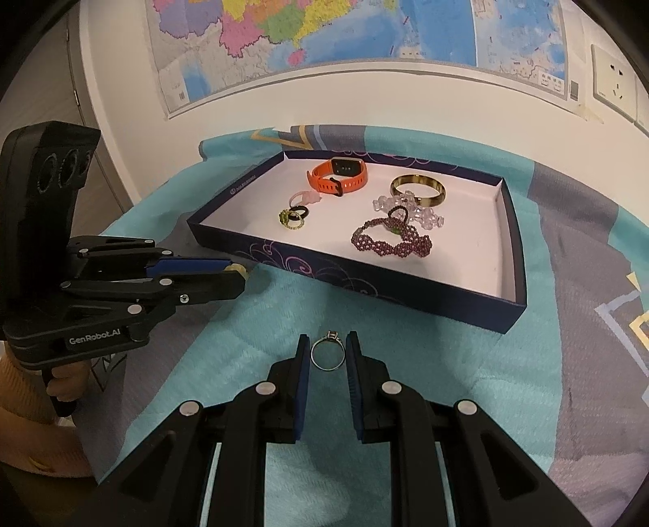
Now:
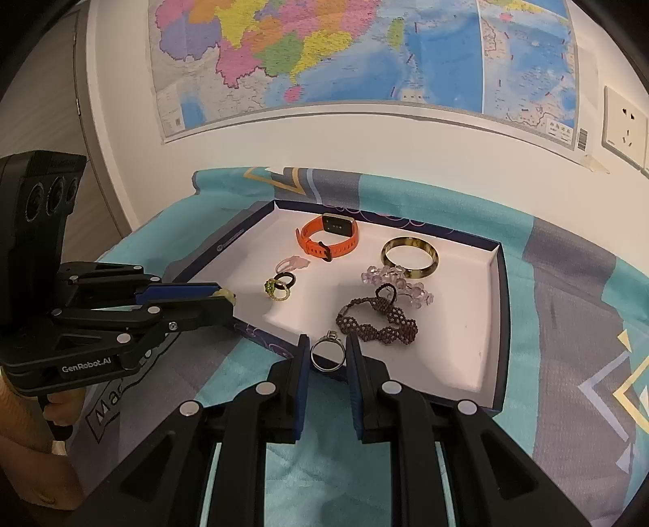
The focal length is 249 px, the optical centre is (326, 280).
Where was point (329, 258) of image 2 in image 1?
[340, 193]
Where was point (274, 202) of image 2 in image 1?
[283, 152]
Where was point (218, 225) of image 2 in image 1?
[228, 180]
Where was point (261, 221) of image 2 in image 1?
[271, 169]
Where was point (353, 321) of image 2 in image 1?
[368, 238]
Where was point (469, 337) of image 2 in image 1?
[483, 254]
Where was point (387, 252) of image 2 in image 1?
[396, 186]
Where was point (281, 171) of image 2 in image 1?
[288, 130]
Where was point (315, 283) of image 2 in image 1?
[328, 214]
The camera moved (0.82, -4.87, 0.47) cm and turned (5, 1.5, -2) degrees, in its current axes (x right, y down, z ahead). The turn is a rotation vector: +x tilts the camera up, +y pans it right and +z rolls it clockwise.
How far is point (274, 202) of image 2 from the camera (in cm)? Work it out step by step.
Match in image 1: (283, 152)
Lens distortion: too large to triangulate
Depth ≈ 33.3 cm
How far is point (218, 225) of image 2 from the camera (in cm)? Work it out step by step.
Match in image 1: (228, 180)
Lens distortion: too large to triangulate
Depth ≈ 35.8 cm
